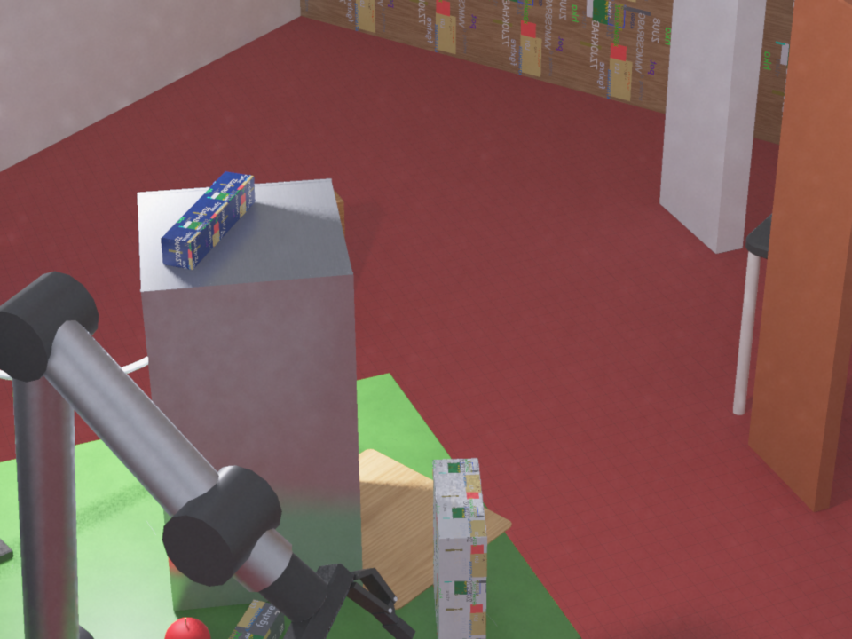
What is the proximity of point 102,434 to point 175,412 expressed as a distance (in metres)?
0.427

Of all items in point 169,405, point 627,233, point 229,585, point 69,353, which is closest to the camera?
point 69,353

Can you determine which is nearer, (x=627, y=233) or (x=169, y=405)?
(x=169, y=405)

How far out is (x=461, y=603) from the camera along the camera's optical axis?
91.88 inches

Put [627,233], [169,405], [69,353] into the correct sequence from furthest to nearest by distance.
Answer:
[627,233] → [169,405] → [69,353]

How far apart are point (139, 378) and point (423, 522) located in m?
1.944

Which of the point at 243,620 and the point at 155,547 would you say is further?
the point at 155,547

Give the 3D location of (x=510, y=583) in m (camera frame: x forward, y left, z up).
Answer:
(2.530, -0.117, -0.363)

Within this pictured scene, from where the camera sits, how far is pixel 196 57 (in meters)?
5.994

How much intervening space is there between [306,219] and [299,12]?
4135 mm

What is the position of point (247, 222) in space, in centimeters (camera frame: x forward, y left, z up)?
(236.7, 23.0, 12.5)

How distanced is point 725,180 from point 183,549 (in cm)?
323.3

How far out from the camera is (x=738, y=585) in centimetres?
378.3

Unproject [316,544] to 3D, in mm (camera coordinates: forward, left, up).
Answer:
(2459, 147, -301)

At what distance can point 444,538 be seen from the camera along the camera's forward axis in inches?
89.71

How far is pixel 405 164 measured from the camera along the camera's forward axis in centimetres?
542.0

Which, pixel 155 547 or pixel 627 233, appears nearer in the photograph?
pixel 155 547

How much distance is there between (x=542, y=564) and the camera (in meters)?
3.845

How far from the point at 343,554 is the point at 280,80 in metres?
3.648

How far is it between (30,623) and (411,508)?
67.5 cm

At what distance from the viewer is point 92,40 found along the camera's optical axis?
218.89 inches

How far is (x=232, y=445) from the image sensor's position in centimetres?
235.6

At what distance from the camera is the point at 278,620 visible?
2422 mm
